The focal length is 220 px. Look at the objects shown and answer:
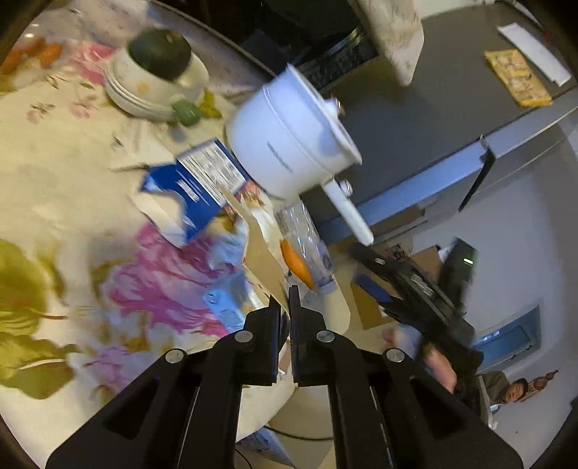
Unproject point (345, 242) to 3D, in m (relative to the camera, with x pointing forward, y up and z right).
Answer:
(0.648, -0.011, 0.183)

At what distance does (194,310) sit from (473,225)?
2888mm

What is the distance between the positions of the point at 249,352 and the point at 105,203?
205 millimetres

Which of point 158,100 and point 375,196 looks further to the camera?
point 375,196

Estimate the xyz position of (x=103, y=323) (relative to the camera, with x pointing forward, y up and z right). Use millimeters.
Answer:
(127, -70, -148)

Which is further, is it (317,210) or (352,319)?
(352,319)

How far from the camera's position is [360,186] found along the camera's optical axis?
1.909 ft

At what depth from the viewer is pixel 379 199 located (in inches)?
21.62

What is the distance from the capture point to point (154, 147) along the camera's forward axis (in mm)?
221

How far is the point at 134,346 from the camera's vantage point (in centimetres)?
14.1

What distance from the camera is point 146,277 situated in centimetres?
18.0

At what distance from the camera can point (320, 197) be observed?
65.1 cm

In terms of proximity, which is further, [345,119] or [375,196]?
[345,119]

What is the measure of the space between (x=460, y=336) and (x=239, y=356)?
7.89 inches

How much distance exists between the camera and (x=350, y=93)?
0.607 m

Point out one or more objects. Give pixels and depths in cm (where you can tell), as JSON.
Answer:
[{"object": "grey fridge", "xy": [433, 119], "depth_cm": 45.3}, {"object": "small light-blue carton", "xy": [227, 307], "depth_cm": 20.5}, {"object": "torn blue carton", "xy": [202, 184], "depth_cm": 25.2}, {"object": "crushed clear bottle", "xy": [307, 235]}, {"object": "floral tablecloth", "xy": [54, 173]}]

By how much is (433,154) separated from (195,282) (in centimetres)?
60.6

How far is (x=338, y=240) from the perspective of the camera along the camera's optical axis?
2.015 feet
